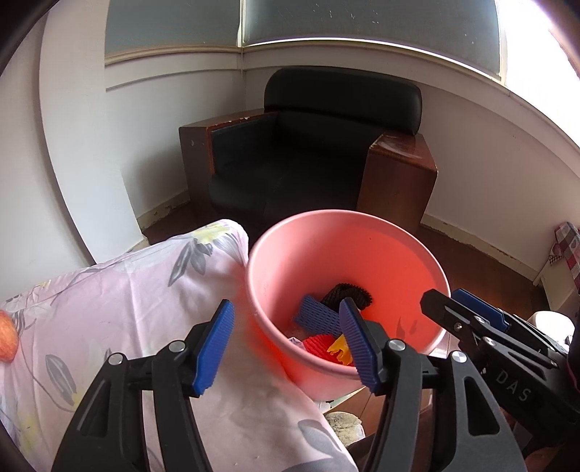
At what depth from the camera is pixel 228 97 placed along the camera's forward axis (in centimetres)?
121.3

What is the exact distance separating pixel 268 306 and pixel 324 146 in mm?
857

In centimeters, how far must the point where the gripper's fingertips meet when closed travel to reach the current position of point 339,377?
7.2

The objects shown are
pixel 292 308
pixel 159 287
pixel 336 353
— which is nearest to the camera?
pixel 159 287

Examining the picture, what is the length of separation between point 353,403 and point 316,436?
533 millimetres

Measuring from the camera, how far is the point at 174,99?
2.980 feet

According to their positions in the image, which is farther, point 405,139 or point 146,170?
point 146,170

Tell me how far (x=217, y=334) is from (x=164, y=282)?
190mm

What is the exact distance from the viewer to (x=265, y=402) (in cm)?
14.5

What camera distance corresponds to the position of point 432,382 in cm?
6.1

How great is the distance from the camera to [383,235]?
0.292m

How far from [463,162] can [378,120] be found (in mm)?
536

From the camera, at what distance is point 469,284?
2.730ft

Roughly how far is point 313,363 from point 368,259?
0.701 ft

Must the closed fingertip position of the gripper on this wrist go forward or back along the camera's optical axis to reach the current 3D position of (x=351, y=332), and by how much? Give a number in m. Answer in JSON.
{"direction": "back", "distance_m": 0.032}

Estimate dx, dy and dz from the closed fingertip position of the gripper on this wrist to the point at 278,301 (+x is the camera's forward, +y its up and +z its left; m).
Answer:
(0.192, -0.045, 0.014)

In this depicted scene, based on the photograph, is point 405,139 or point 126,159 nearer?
point 405,139

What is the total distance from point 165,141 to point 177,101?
240 mm

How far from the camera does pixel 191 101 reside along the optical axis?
1.010 m

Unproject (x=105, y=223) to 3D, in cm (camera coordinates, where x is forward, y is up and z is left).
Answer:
(69.3, 9.6, 75.6)

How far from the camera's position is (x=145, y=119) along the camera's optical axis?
0.831 metres

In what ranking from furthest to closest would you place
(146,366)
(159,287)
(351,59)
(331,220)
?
(351,59), (331,220), (159,287), (146,366)

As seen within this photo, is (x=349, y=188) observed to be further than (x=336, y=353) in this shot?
Yes

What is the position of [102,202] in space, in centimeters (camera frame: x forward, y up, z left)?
(64.7, 17.4, 74.1)

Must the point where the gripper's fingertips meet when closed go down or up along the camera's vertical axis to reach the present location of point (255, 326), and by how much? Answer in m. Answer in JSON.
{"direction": "down", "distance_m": 0.038}

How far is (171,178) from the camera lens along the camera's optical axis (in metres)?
1.157

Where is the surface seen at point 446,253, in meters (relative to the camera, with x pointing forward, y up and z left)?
(1.004, -0.038, -0.871)
